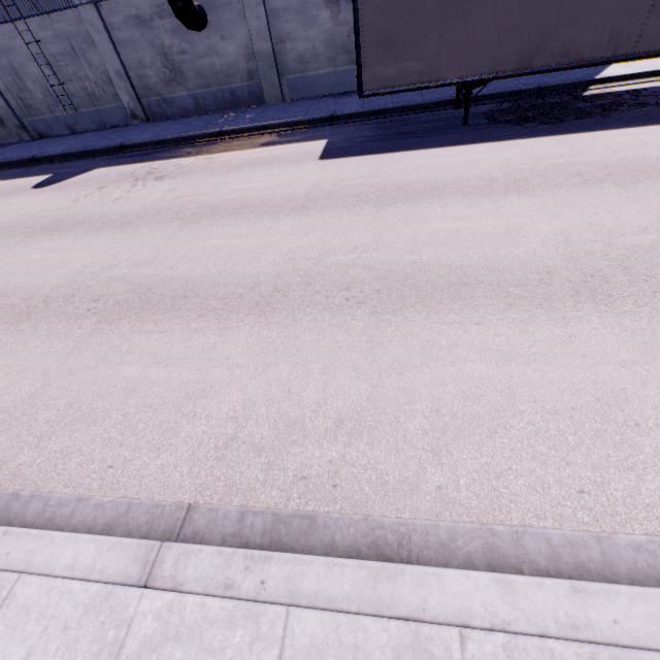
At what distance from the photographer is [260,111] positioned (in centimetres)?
1638

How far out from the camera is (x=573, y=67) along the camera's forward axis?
9633mm

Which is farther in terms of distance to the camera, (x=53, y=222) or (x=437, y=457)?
(x=53, y=222)

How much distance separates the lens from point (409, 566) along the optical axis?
2.59 m

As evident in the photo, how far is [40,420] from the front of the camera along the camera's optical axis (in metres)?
4.56

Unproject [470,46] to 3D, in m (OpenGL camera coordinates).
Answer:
(4.12, 8.28, -9.65)

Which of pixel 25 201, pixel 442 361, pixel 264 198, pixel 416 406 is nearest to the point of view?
pixel 416 406

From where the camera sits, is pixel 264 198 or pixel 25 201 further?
pixel 25 201

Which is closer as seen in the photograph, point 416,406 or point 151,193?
point 416,406

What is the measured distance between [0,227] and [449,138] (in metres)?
14.5

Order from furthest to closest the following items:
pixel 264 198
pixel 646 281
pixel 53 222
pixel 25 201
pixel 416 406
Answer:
pixel 25 201 > pixel 53 222 > pixel 264 198 > pixel 646 281 > pixel 416 406

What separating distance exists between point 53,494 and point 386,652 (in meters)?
3.77

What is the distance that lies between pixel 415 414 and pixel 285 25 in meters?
19.3

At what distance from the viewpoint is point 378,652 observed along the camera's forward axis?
229 centimetres

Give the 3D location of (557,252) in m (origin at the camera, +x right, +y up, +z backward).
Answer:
(3.86, 1.32, -5.60)

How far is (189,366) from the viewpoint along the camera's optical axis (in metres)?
4.89

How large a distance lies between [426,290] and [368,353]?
162cm

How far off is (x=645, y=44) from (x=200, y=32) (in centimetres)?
1763

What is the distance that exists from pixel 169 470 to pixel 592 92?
56.1 feet

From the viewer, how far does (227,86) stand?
17.3 m

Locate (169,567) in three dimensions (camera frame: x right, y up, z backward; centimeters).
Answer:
(-137, -203, -282)

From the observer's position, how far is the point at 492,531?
286cm

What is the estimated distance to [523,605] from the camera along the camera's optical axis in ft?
7.68
